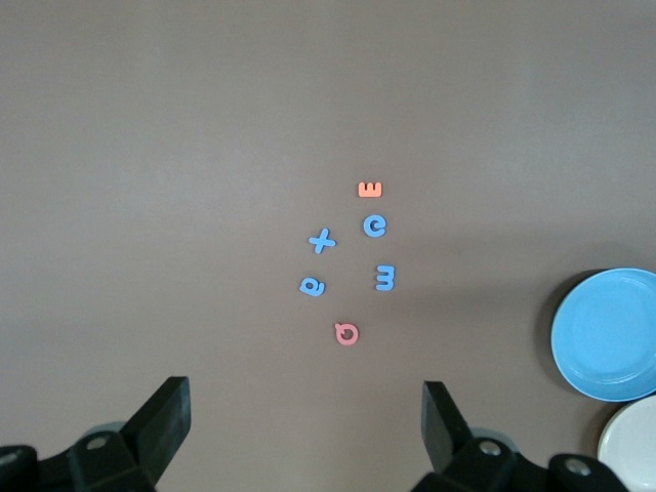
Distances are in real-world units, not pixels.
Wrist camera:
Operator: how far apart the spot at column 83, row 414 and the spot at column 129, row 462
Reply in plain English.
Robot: My estimate is 0.658 m.
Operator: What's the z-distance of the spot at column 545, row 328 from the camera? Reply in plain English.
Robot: It's roughly 0.590 m from the lens.
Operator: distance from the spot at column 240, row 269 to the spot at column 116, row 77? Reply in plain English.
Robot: Looks like 0.326 m.
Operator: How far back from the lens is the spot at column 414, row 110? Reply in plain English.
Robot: Depth: 0.560 m.
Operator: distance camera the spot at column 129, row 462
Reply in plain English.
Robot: The camera is 0.095 m from the spot at column 129, row 462.
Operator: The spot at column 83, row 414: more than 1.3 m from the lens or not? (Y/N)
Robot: N.
